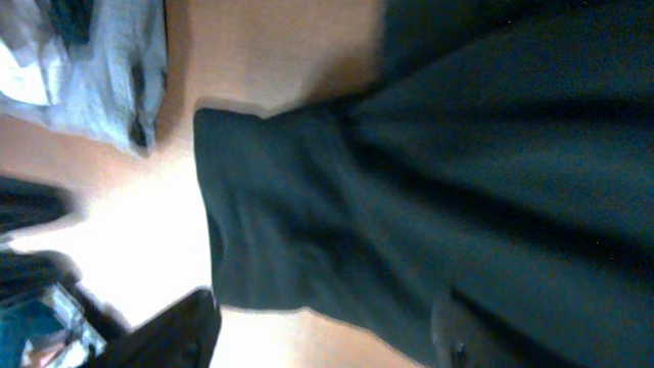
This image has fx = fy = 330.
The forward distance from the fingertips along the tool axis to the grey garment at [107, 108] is 21.9 centimeters.
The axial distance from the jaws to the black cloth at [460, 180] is 8.6 centimeters.
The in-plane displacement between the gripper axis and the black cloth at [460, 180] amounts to 7.0 centimeters right and 0.1 centimeters up.
